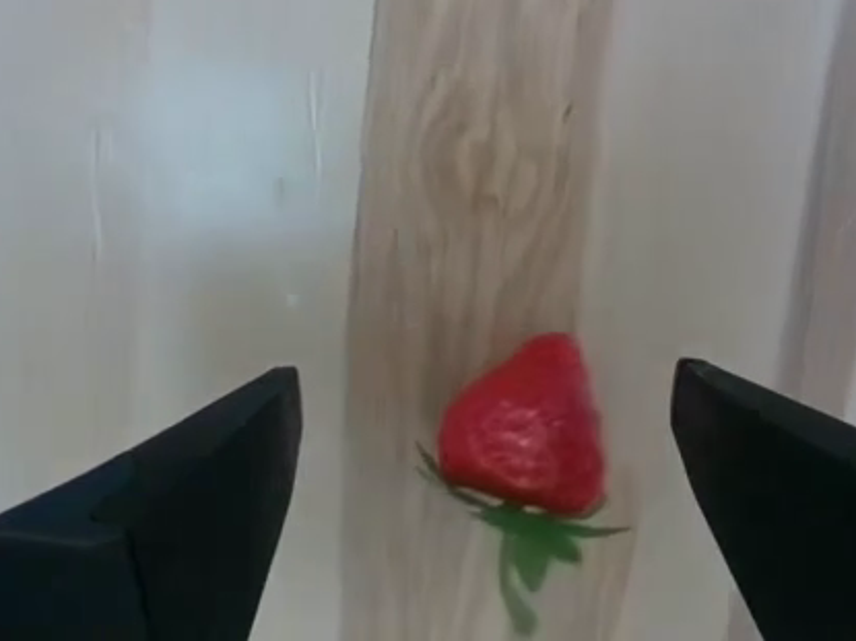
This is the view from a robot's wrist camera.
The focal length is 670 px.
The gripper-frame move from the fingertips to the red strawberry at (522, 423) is 1 centimeter right, 1 centimeter down and 1 centimeter forward.
